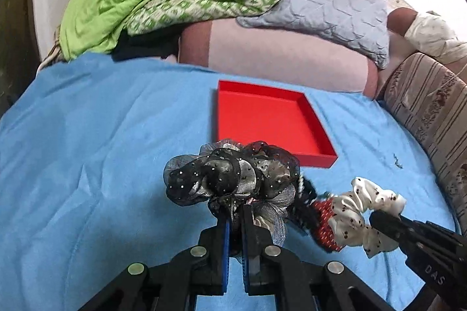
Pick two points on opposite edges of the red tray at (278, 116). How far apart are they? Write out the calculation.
Real size ~ 24.3 cm
Edge pixels: (217, 114), (325, 133)
Size in pixels = sqrt((325 - 217)**2 + (133 - 114)**2) = 110 px
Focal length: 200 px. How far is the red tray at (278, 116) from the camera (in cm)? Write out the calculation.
Depth = focal length * real size / size in pixels = 200 * 24.3 / 110 = 44.2 cm
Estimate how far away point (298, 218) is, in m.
0.275
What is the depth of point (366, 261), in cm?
24.8
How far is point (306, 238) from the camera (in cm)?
27.2
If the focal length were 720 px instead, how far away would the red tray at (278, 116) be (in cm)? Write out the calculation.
Depth = focal length * real size / size in pixels = 720 * 24.3 / 110 = 159.1 cm
